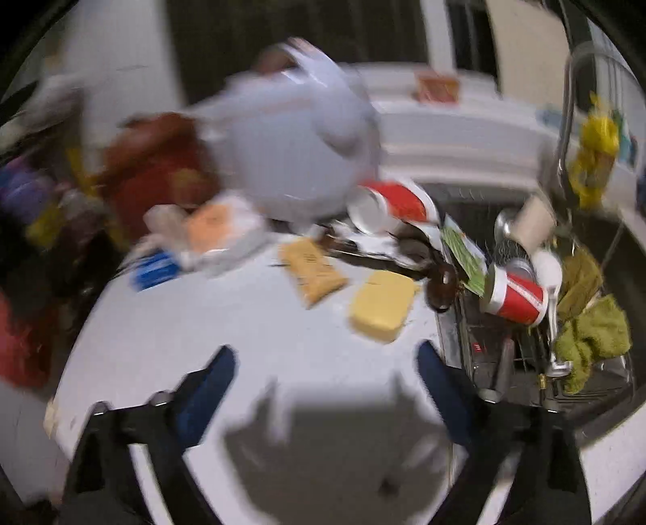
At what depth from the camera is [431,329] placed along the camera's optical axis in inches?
7.68

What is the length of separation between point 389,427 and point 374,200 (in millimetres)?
211

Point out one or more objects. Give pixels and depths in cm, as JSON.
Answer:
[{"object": "white appliance", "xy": [298, 149], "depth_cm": 22.4}]

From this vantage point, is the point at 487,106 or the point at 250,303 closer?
the point at 250,303

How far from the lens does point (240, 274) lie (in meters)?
0.28

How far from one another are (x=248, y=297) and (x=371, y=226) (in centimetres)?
15.4

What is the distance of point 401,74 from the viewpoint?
1.191 ft

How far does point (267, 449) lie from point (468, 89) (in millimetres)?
699

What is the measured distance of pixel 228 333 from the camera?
22.4 cm

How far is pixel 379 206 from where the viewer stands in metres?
0.24

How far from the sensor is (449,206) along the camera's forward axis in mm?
346

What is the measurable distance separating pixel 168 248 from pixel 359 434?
0.956ft

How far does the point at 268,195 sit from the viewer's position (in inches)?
10.42

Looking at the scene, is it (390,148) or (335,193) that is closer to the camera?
(335,193)

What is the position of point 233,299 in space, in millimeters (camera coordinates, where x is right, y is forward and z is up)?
(-100, 255, -21)

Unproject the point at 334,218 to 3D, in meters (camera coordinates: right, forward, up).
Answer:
(0.011, 0.310, 0.079)

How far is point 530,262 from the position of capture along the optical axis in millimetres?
253

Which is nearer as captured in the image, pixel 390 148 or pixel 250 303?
pixel 250 303
